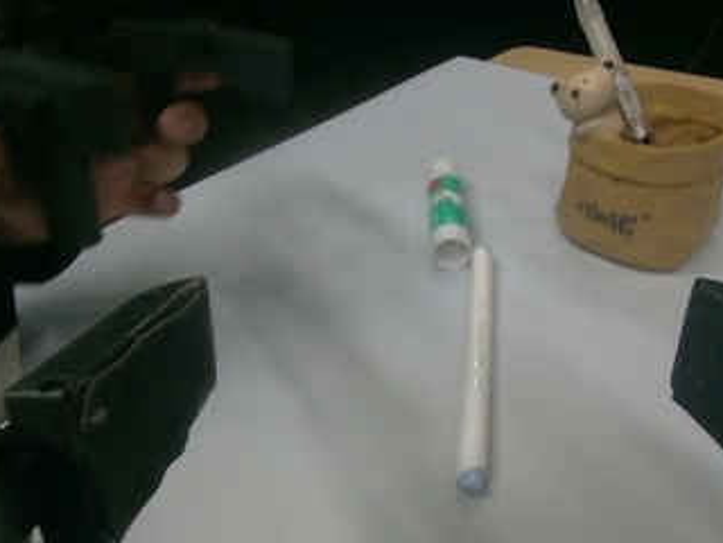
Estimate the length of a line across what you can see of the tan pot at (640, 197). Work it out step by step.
True size ≈ 9.7 cm
Opposite edges: (623, 261), (673, 84)
Size in the image = √((673 - 623)² + (261 - 84)²) = 184 px
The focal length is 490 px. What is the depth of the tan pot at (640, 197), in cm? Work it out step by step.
Depth = focal length × true size / size in the image = 490 × 9.7 / 184 = 25.8 cm
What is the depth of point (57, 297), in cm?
36.9
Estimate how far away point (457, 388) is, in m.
0.238
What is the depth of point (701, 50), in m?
1.285
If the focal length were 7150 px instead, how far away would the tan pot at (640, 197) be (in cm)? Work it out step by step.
Depth = focal length × true size / size in the image = 7150 × 9.7 / 184 = 376.9 cm
